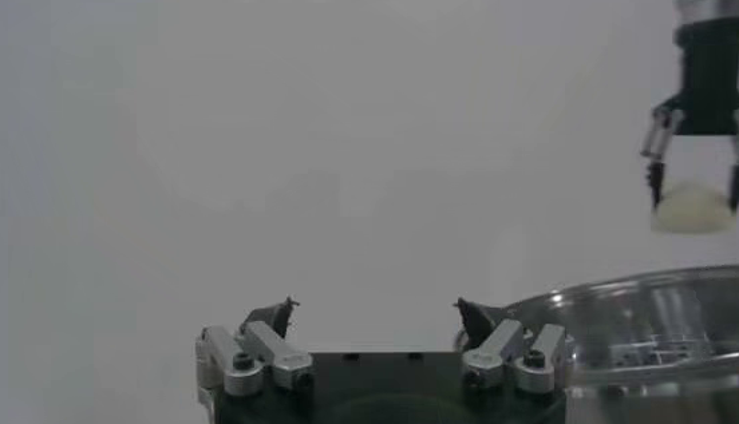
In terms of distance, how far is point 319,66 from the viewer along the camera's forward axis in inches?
25.30

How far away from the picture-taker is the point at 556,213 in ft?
2.22

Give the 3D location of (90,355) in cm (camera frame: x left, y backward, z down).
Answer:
(40.4, -61.8, 20.7)

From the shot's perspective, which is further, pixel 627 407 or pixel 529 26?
pixel 529 26

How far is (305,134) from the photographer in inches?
25.28

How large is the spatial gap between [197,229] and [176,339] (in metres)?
0.16

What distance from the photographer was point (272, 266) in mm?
639

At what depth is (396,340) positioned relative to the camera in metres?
0.65

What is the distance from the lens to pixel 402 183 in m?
0.66

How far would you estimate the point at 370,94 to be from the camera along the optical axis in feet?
2.14

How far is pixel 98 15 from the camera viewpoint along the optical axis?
605 millimetres

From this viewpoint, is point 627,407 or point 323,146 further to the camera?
point 323,146

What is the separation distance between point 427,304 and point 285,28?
45.5 cm

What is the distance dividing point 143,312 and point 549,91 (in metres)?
0.69

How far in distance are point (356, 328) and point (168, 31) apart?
510 millimetres

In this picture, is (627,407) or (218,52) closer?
(627,407)

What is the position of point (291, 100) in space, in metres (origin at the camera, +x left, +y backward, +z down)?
(0.115, -0.639, -0.162)

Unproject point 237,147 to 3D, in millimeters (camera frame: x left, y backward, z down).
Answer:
(192, -632, -93)

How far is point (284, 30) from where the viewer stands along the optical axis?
636mm

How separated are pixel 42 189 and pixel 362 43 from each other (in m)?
0.51

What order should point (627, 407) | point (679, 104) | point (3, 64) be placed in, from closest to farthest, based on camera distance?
point (627, 407) → point (679, 104) → point (3, 64)

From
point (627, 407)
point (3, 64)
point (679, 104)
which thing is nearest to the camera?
point (627, 407)

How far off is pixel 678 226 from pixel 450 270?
29.0 centimetres
